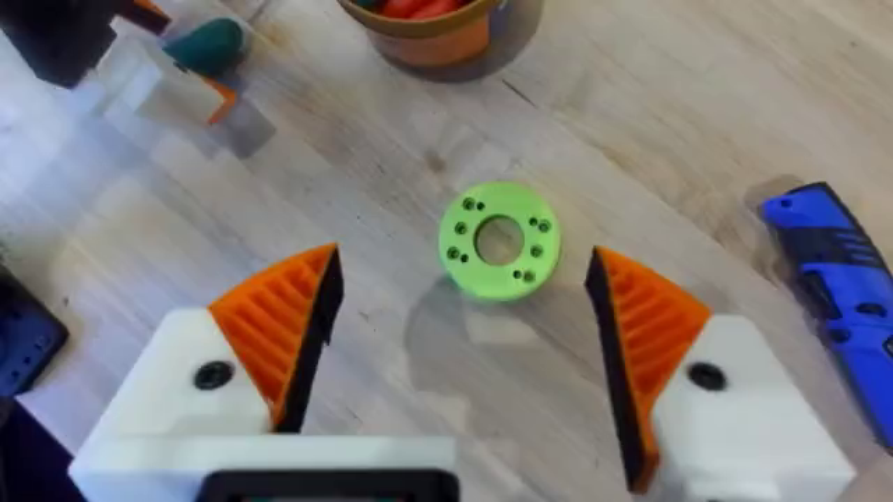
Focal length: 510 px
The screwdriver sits 13.1 in from the camera.
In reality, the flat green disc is 3.4 in wide.
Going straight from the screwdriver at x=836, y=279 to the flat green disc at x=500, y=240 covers 8.8 in.
